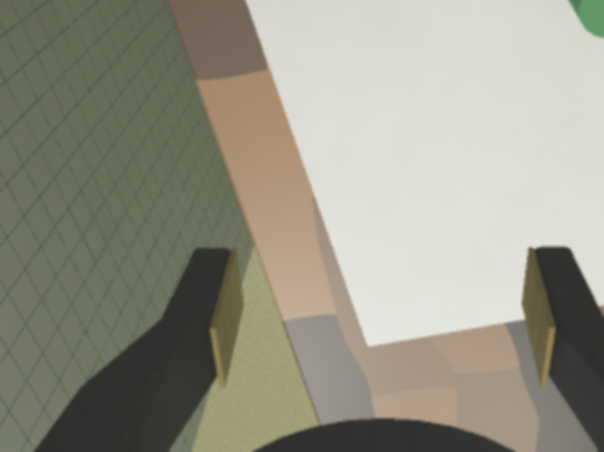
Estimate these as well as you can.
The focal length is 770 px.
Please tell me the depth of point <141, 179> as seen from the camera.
approximately 41.5 in
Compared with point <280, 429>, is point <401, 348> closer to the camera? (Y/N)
Y
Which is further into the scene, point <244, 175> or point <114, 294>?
point <114, 294>
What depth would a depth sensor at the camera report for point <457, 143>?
approximately 16.3 in
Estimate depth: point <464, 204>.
approximately 17.2 in
